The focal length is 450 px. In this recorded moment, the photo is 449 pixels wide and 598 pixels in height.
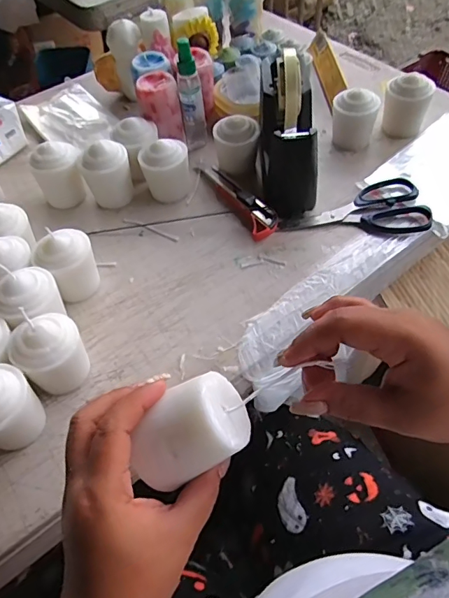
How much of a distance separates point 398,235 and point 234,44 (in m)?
0.434

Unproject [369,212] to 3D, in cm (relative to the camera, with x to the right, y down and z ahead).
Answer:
(16.6, -10.0, 52.0)

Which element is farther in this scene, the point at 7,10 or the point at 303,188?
the point at 7,10

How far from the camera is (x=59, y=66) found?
1.720m

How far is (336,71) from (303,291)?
0.394m

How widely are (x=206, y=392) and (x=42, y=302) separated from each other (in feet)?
0.705

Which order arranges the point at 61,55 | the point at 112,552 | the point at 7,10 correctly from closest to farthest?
the point at 112,552
the point at 7,10
the point at 61,55

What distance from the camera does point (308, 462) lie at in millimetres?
500

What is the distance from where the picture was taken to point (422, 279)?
0.589 metres

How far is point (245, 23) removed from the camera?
705 mm

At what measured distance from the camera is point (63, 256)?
0.436 meters

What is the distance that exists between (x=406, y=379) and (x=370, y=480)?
0.905ft

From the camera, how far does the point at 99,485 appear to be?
0.232m

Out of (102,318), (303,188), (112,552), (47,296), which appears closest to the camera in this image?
(112,552)

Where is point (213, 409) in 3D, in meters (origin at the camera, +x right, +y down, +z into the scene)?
(-0.006, 0.061, 0.252)

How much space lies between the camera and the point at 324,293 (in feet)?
1.526

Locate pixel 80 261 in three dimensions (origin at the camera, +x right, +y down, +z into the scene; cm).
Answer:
(-14.1, -3.6, 44.3)

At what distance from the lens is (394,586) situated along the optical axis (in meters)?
0.247

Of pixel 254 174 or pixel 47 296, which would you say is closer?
pixel 47 296

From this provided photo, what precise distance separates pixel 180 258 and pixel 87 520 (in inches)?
12.49

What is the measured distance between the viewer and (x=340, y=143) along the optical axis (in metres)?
0.599

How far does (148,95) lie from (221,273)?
0.244 meters

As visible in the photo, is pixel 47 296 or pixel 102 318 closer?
pixel 47 296
